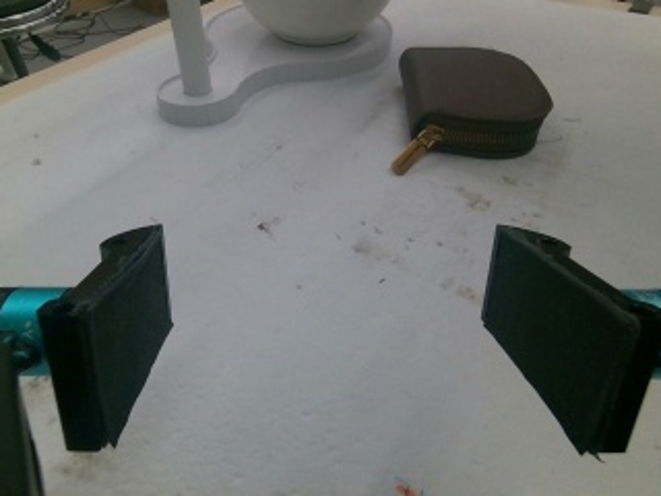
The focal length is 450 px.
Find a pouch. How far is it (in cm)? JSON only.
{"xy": [478, 96], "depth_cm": 27.8}
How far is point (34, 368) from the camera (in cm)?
7.5
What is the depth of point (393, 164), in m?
0.264
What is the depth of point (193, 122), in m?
0.307
